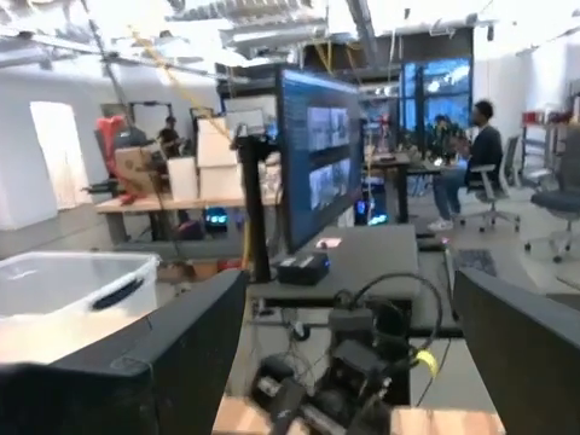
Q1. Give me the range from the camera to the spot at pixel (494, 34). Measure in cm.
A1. 491.3cm.

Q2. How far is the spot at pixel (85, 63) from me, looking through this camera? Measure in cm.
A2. 532.1cm, roughly.

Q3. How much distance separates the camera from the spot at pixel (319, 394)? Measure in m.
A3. Close to 0.451m.

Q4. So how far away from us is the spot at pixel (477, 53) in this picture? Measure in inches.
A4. About 197.2in.

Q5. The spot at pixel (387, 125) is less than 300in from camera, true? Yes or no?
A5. Yes.

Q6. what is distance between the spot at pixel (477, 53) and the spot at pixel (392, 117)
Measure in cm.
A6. I get 147.2cm.

